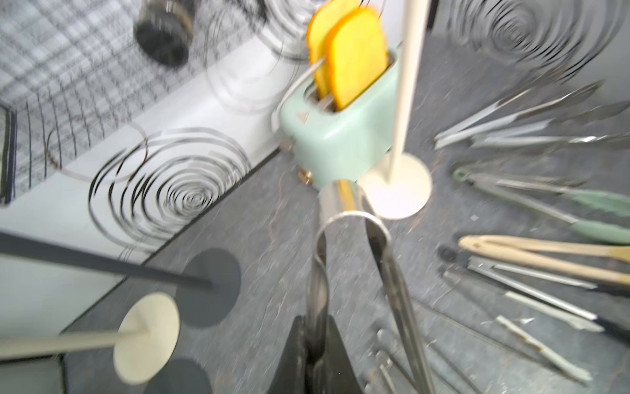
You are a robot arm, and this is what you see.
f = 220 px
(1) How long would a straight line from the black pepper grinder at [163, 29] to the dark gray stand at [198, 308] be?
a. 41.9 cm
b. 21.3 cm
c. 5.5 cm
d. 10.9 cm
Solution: a
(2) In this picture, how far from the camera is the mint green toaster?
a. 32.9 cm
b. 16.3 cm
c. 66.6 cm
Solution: a
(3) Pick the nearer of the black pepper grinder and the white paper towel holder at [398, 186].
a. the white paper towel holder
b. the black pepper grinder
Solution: b
